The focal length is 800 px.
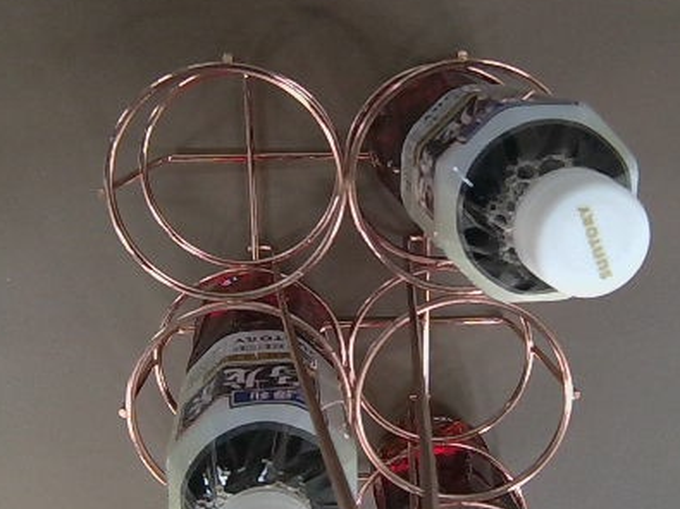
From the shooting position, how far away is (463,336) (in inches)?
16.63

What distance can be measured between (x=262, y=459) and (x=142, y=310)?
203mm

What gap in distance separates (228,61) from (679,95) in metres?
0.222

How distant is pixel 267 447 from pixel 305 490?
0.017 meters

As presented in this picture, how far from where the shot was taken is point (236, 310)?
1.151 feet

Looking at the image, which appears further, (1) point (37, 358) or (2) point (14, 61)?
(1) point (37, 358)

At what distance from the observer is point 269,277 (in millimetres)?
399

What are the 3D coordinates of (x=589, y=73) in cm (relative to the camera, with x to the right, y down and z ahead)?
(12.3, -8.9, 39.4)

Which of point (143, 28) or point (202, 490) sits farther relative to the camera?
point (143, 28)

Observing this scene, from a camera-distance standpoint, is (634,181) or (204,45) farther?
(204,45)

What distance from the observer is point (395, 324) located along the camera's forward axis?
1.367 ft

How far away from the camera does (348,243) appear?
413 mm

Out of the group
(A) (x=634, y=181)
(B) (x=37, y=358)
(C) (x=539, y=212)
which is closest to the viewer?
(C) (x=539, y=212)

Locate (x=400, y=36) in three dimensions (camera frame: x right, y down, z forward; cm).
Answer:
(2.9, -10.6, 39.2)

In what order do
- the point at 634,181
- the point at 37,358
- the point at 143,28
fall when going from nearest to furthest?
the point at 634,181 → the point at 143,28 → the point at 37,358

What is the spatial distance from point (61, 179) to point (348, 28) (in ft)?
0.531

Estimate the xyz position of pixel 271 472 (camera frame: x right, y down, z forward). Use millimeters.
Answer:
(-20, 64, 235)

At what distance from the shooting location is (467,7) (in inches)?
15.29

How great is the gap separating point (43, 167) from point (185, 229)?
7.5cm

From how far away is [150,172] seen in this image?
40.7cm

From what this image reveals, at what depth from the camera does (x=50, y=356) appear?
42.7 cm

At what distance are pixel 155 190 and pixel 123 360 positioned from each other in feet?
0.305

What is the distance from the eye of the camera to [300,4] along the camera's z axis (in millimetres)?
389
